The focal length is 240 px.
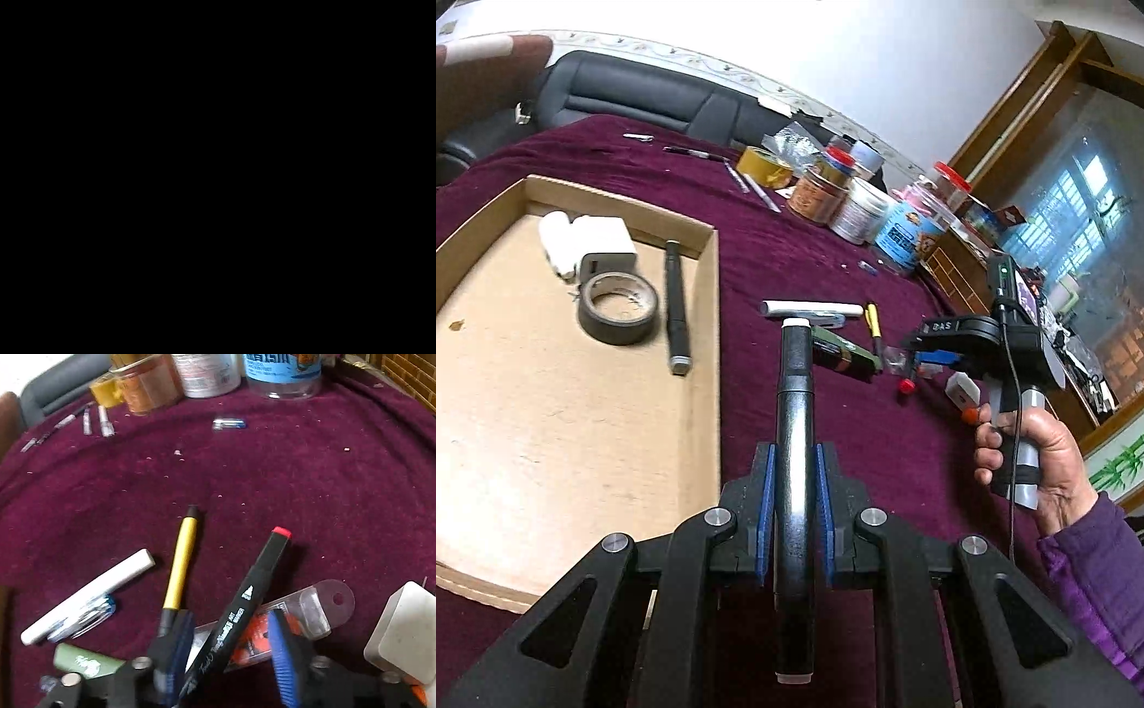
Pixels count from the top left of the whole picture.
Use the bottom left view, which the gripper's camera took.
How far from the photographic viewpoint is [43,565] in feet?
0.64

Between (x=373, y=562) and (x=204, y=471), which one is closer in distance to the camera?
(x=373, y=562)

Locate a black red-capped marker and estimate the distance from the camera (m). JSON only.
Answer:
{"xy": [242, 607], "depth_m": 0.113}

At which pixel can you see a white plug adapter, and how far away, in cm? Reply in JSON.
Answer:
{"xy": [410, 634], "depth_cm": 8.9}

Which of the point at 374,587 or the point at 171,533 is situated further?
the point at 171,533

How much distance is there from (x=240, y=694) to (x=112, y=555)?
0.14 metres

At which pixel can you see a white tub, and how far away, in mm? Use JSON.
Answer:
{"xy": [206, 362], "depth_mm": 247}

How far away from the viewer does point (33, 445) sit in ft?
1.28

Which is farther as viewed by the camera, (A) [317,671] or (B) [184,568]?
(B) [184,568]

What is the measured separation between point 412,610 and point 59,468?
407 millimetres

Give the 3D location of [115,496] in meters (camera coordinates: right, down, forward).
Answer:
(-0.099, -0.035, 0.220)

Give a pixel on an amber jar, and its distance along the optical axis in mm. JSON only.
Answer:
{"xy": [147, 382], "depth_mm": 261}

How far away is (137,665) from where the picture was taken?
72mm

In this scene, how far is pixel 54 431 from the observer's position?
38.4 cm

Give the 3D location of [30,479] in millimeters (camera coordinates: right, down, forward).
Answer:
(-302, -92, 302)

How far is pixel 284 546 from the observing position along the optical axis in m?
0.13

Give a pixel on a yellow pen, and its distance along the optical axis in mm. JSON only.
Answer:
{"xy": [181, 568], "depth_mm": 155}

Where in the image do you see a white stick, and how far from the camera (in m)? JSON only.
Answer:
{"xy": [88, 597], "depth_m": 0.153}

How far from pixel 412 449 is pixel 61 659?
35.6 centimetres

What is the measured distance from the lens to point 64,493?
24.9 cm

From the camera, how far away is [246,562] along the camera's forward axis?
0.16 meters

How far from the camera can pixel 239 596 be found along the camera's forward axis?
11.7cm

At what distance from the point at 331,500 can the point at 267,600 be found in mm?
92
